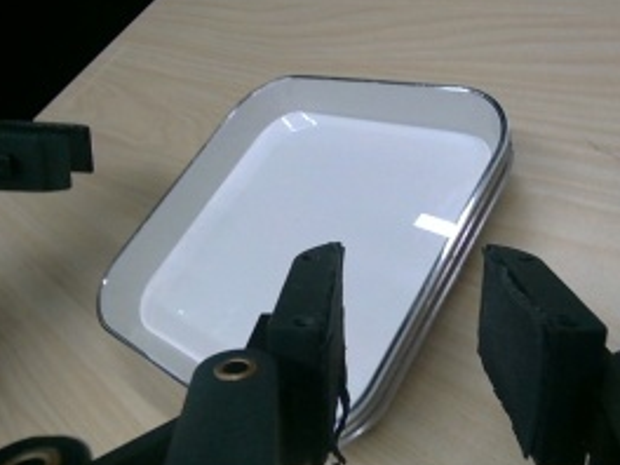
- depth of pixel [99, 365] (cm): 26
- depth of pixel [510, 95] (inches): 9
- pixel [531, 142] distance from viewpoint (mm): 211
